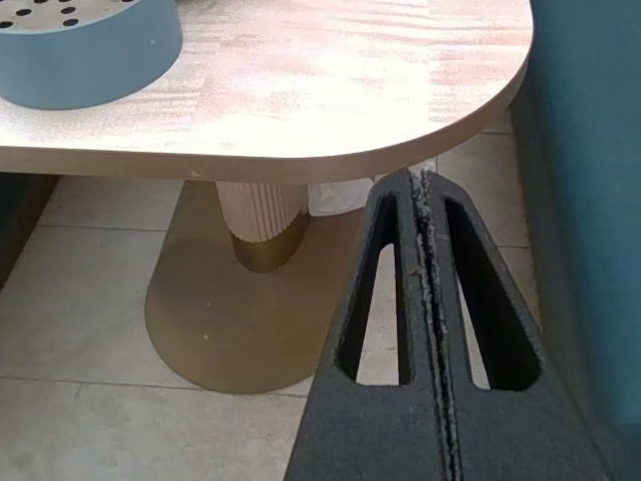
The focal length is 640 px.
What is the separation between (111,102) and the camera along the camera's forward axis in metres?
0.38

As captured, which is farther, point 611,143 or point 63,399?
point 63,399

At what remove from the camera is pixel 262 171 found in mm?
346

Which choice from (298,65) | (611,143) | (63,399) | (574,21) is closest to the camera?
(298,65)

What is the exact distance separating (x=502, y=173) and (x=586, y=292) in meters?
0.70

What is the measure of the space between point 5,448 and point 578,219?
915 millimetres

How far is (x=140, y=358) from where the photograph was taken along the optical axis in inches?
44.05

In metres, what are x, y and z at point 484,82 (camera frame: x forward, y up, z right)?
(0.369, 0.093, 0.096)

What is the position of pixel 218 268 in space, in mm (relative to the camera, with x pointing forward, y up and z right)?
(1227, -53, -190)

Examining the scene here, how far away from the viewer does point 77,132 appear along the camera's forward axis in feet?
1.18

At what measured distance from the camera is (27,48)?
34.1 cm

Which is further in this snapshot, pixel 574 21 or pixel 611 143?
pixel 574 21

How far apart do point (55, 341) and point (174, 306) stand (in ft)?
0.69

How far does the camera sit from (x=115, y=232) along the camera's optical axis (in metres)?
1.30

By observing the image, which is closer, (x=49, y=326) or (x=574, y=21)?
(x=574, y=21)

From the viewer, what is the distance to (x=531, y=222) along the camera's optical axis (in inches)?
37.79

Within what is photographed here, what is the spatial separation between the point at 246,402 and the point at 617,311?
24.66 inches

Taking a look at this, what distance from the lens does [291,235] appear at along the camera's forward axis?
1.20 metres

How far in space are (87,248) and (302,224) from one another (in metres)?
0.42

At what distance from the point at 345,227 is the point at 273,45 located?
874 millimetres

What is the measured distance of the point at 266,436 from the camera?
1021 millimetres

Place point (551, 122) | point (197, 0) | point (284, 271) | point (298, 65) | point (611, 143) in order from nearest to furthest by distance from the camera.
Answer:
point (298, 65) → point (197, 0) → point (611, 143) → point (551, 122) → point (284, 271)

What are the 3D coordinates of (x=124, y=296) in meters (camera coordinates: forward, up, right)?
(1.200, -0.102, -0.358)
